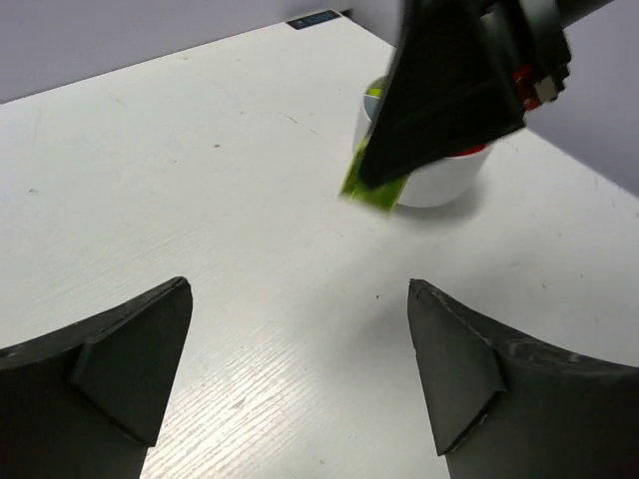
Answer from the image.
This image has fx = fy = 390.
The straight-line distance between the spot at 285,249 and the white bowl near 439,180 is 17.3 centimetres.
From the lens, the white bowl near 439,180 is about 39.6 centimetres away.
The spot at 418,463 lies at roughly 30.2 centimetres from the camera.
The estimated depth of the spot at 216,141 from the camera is 49.1 centimetres.
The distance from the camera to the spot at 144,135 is 48.5 centimetres.
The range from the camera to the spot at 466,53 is 16.5 centimetres.
